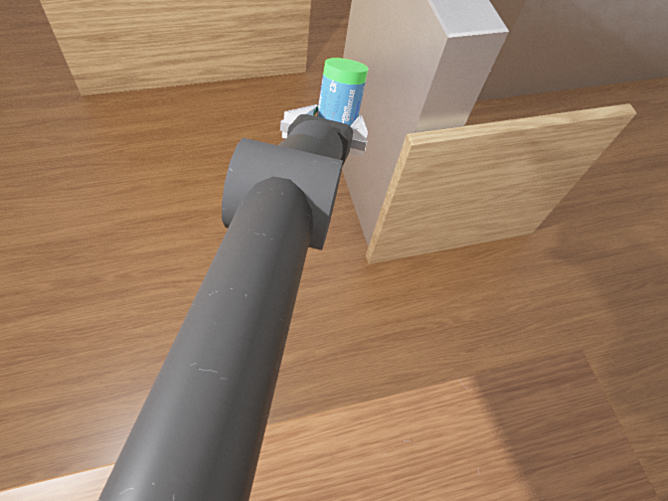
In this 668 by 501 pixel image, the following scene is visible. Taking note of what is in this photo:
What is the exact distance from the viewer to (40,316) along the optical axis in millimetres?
1303

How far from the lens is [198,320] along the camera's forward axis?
28.3 cm

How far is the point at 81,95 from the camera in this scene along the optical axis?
5.558 ft

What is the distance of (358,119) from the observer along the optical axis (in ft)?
2.043

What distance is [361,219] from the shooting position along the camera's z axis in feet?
5.036

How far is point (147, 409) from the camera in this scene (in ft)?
0.789

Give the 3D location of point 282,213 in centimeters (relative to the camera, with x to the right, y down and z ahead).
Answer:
(-3.9, -2.8, 37.7)

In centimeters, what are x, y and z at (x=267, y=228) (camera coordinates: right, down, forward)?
(-4.8, -1.6, 35.6)

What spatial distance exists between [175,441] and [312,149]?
31.9cm

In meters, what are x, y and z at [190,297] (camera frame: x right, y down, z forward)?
(-0.400, 0.131, 1.376)

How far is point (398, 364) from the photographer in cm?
134.9

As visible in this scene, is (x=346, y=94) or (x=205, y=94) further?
(x=205, y=94)

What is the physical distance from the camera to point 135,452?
21.7cm

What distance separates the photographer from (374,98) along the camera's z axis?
124.3cm

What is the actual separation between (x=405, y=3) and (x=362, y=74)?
480mm

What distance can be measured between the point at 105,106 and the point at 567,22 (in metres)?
1.567

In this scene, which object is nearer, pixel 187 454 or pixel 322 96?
pixel 187 454

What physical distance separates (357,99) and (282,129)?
107 mm

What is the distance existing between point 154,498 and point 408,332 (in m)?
1.239

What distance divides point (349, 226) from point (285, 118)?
0.975 metres

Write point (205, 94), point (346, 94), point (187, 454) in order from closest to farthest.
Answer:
point (187, 454), point (346, 94), point (205, 94)

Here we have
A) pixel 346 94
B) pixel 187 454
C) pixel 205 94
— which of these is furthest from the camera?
pixel 205 94
